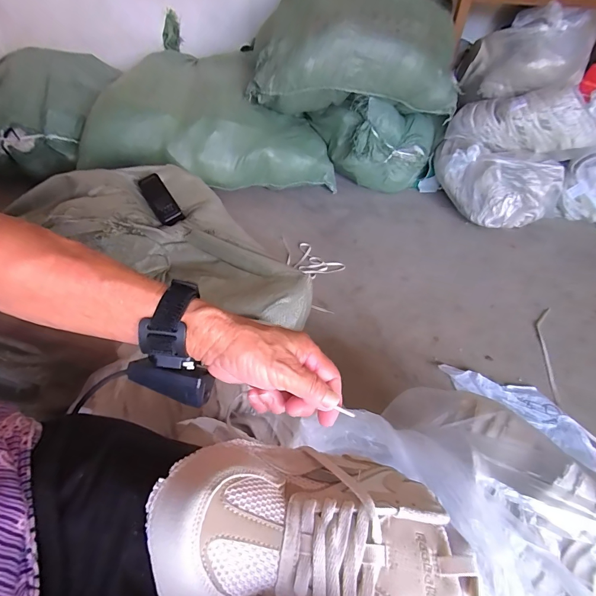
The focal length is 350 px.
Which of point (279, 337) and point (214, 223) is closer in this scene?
point (279, 337)

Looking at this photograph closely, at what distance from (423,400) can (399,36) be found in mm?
1219

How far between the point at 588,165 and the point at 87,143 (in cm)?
177.8

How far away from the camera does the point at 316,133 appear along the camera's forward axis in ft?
4.624

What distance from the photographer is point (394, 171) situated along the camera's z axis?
137.5 cm

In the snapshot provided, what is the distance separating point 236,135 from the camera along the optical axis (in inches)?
49.64

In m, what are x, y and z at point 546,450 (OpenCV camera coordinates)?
(0.330, 0.203, 0.468)

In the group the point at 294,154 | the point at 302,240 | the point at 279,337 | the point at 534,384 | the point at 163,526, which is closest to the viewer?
the point at 163,526

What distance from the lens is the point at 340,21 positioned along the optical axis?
119.5 cm

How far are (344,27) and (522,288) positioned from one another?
1024mm

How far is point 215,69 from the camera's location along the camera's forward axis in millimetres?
1538

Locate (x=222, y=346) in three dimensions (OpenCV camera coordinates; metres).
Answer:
(-0.057, 0.037, 0.265)

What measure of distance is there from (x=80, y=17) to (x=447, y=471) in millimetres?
2622

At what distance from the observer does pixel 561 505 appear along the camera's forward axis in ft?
1.335

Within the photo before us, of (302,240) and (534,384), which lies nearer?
(534,384)

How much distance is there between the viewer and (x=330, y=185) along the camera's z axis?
142.1 centimetres

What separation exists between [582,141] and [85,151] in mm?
1680

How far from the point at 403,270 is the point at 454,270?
0.481 feet

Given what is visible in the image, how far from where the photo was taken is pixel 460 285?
39.64 inches

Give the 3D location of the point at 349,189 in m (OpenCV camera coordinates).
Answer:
(0.218, -0.458, 1.484)

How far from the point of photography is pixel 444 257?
107.5 centimetres

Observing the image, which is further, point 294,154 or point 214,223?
point 294,154

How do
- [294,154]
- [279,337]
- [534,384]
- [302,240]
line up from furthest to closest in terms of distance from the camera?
[294,154]
[302,240]
[534,384]
[279,337]
